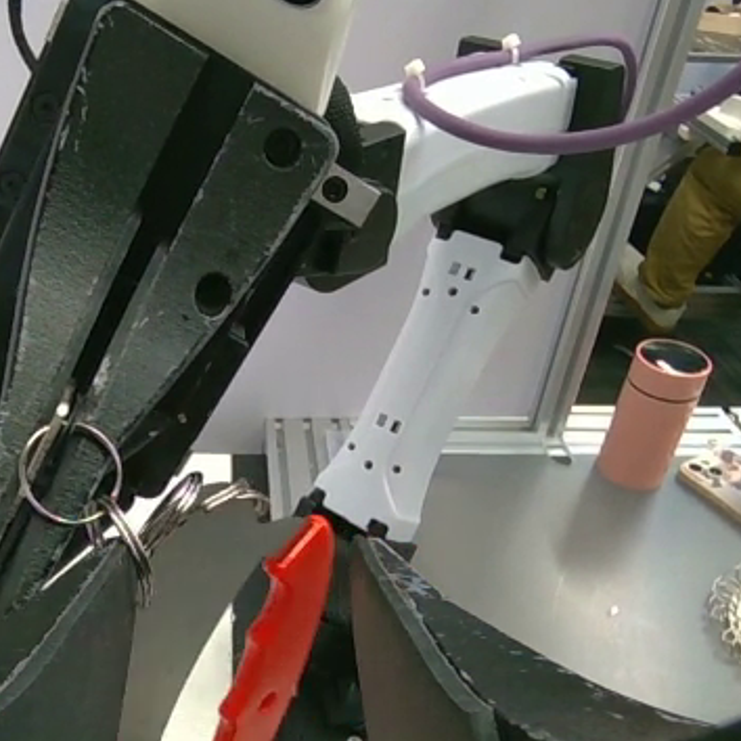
If the left half of the photo were blacked out, could you still see the phone? yes
Suppose a half-photo thumbnail must include the pink tumbler. Which half, left or right, should it show? right
If the pink tumbler were exchanged with the red grip, would the pink tumbler have to travel leftward in the camera's view? yes
From the camera's view, the space between the red grip and the phone lies on which side of the phone, left or right? left
To bring the camera into contact with one of the phone or the red grip, which needs more travel? the phone
Rotating the picture 90 degrees counterclockwise, which would sit farther left, the red grip or the phone? the phone
